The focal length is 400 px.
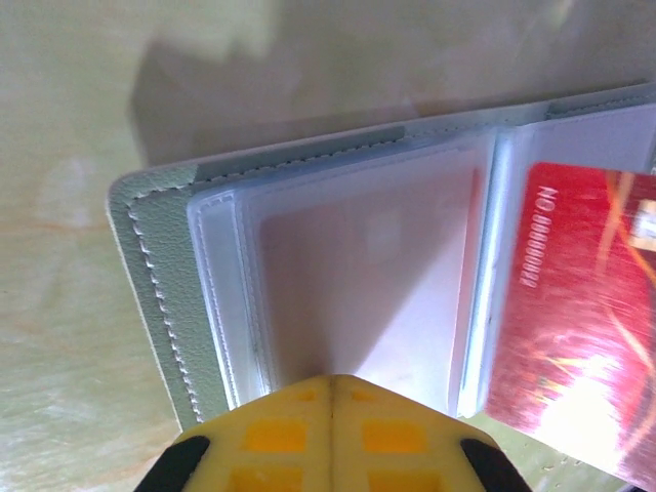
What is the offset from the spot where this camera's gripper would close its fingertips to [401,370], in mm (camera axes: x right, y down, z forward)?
(18, 3, 10)

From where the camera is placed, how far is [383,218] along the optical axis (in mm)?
83

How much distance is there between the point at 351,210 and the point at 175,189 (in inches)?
1.26

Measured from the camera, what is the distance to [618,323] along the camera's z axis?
0.309 feet

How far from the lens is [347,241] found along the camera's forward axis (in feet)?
0.264

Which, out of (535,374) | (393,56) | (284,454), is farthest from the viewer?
(535,374)

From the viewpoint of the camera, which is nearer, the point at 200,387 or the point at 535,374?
the point at 200,387

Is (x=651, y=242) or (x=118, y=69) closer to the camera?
(x=118, y=69)

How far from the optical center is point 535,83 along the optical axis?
10.0cm

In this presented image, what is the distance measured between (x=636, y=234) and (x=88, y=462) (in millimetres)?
128

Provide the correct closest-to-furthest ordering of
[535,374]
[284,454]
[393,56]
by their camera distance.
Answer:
1. [284,454]
2. [393,56]
3. [535,374]

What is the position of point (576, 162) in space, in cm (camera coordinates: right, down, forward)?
(6.8, -2.3, 11.0)

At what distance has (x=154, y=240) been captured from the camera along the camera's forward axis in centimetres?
6.8

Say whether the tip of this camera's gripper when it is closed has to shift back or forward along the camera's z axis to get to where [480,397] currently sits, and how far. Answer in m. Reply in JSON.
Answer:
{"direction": "forward", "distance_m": 0.036}

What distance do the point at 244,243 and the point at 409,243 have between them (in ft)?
0.122

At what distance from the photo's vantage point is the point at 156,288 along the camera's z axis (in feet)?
0.236

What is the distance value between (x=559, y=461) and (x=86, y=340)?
0.242 metres

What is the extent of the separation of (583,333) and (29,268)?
119 millimetres

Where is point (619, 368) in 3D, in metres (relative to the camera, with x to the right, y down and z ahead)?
(0.071, 0.030, 0.097)

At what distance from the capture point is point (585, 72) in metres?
0.107

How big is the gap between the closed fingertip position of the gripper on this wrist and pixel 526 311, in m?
0.053

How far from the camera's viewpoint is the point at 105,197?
67mm

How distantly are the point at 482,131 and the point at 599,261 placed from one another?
0.132 feet

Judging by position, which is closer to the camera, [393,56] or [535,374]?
[393,56]

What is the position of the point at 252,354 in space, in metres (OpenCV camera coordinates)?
(-0.015, 0.022, 0.081)

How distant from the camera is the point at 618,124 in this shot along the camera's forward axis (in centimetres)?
11.5

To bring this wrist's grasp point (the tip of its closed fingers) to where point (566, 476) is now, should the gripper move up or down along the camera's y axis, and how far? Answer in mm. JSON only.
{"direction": "down", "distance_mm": 103}
